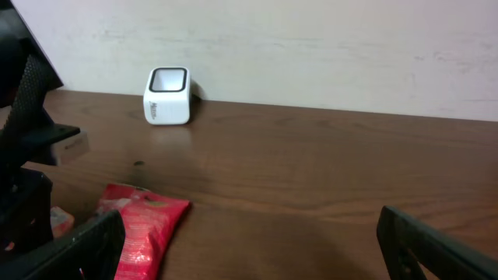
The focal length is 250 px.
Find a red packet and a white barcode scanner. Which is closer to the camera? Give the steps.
Red packet: at (151, 212), depth ≈ 26.8 cm
White barcode scanner: at (166, 96), depth ≈ 47.9 cm
Compare the depths: 26.8 < 47.9
Answer: red packet
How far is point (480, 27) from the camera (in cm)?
48.1
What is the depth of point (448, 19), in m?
0.480
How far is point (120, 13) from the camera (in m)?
0.547
